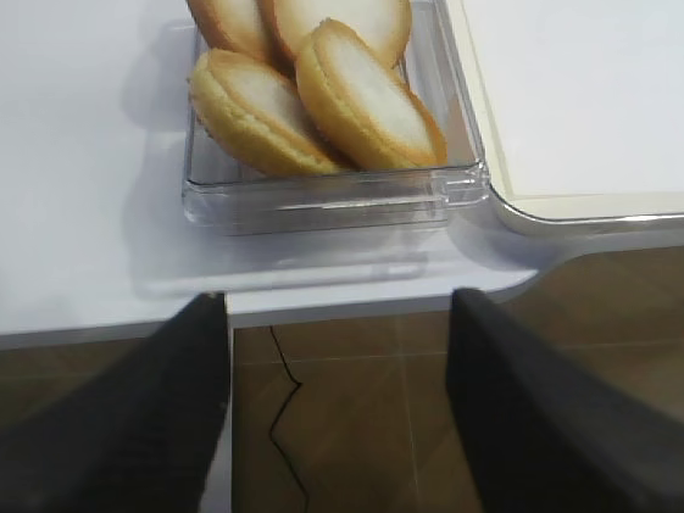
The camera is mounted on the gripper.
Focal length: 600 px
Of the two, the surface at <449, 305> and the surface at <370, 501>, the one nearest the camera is the surface at <449, 305>.
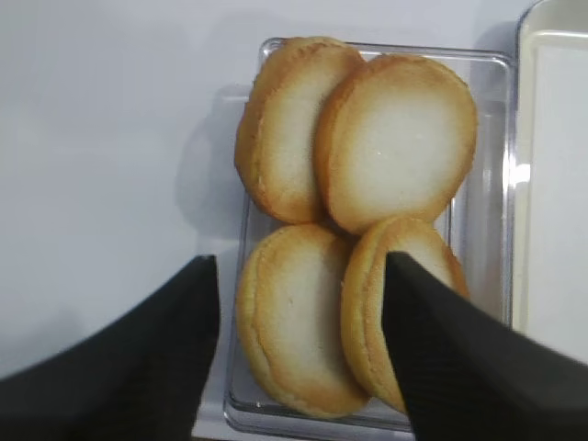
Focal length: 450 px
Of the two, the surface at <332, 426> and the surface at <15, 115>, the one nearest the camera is the surface at <332, 426>.
